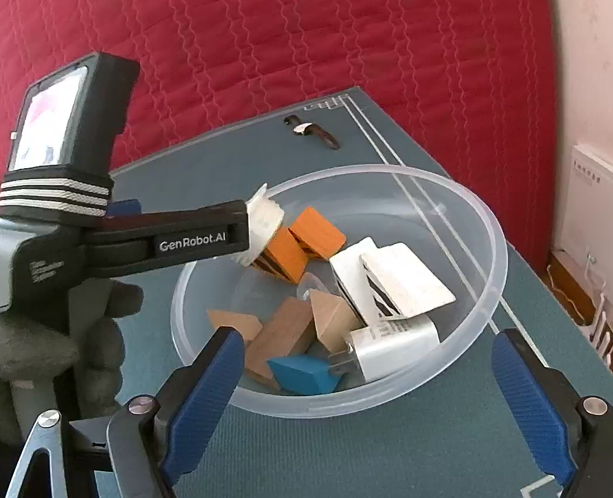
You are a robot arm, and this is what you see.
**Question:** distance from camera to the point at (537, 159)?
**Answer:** 760 millimetres

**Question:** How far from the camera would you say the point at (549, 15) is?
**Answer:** 548 millimetres

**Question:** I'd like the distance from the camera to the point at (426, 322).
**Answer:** 178 millimetres

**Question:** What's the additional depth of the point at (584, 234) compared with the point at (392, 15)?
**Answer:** 164 millimetres

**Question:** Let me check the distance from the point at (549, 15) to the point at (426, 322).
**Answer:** 832 millimetres

